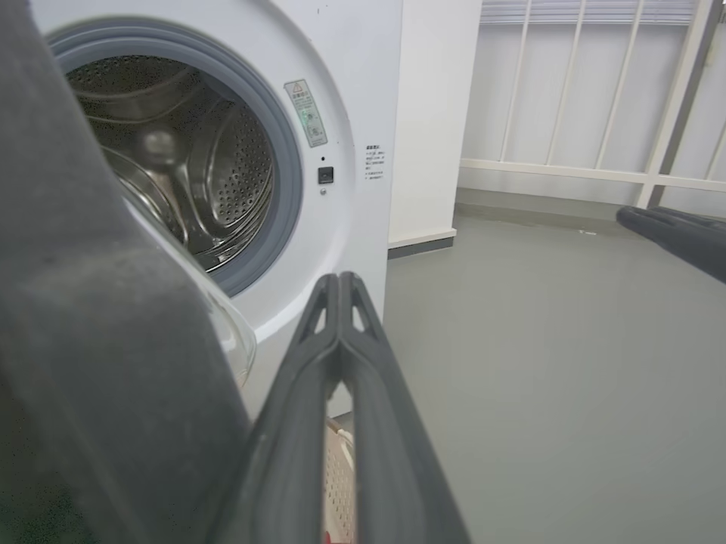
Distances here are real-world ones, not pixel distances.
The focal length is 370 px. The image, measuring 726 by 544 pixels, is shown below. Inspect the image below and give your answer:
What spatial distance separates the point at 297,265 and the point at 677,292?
123.8 centimetres

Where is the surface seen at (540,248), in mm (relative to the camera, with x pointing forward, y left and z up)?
(1420, -664, 88)

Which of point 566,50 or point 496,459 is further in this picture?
point 566,50

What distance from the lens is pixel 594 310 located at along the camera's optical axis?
1.070 meters

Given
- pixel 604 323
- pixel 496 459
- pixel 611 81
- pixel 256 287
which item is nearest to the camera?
pixel 256 287

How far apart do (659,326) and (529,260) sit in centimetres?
42.8

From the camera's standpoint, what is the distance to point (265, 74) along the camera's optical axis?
1.346 feet

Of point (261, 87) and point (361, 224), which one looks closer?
point (261, 87)

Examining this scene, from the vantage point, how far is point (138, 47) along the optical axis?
1.117 feet

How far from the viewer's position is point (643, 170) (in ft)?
4.264

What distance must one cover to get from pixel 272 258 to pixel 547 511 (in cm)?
57.5

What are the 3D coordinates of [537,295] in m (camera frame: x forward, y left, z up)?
(1.136, -0.520, -0.071)

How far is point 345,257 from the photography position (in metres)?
0.550

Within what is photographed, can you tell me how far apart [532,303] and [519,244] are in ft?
1.354

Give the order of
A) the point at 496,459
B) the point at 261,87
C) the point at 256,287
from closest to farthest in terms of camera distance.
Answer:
the point at 261,87 < the point at 256,287 < the point at 496,459

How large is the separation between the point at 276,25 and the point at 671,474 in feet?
3.001

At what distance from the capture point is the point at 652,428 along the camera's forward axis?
72.3 centimetres

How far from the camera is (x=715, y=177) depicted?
3.893 feet

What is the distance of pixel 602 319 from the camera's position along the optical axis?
3.386 ft

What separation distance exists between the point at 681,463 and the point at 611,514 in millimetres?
194

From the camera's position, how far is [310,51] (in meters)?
0.415

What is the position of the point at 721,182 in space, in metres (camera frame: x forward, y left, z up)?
(1.172, -1.145, 0.286)

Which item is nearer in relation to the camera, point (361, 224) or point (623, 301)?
point (361, 224)
